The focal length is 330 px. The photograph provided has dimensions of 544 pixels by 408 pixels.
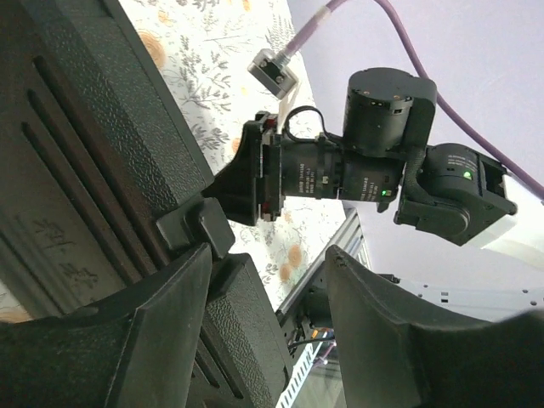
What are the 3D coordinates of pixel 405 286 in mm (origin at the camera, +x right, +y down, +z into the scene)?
(180, 107, 452)

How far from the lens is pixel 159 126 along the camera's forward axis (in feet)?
0.465

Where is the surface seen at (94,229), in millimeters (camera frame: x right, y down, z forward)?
(-85, 9, 156)

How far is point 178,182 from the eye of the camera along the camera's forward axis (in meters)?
0.147

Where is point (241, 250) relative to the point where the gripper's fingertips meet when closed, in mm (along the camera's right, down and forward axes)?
(-38, 35, 284)

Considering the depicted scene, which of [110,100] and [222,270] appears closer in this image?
[110,100]

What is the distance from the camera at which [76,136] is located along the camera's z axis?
0.428 ft

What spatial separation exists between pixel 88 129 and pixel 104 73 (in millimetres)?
22

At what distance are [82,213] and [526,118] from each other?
69.4cm

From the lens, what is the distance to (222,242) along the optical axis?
162mm

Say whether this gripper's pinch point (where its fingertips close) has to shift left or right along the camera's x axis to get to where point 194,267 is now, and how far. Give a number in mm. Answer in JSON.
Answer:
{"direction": "left", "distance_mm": 25}

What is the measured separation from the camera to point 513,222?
269mm

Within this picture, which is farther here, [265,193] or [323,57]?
[323,57]

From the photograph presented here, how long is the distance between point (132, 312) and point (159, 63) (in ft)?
1.134

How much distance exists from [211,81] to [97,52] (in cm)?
31.6

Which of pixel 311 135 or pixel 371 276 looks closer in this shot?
pixel 371 276

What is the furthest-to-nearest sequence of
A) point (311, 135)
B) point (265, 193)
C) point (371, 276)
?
point (311, 135), point (265, 193), point (371, 276)

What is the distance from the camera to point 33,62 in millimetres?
119

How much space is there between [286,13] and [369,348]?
0.664 metres

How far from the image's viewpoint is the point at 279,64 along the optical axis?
274 millimetres

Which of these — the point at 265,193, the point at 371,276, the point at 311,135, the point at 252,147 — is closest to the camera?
the point at 371,276

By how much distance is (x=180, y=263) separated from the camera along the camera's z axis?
115 mm

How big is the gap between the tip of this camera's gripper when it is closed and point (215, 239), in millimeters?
26

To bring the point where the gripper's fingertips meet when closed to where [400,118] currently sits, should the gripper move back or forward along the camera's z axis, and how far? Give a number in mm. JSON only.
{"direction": "forward", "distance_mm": 99}

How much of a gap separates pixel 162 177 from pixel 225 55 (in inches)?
14.48

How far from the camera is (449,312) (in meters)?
0.075

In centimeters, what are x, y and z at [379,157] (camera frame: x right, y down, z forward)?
(9.2, -4.5, 28.6)
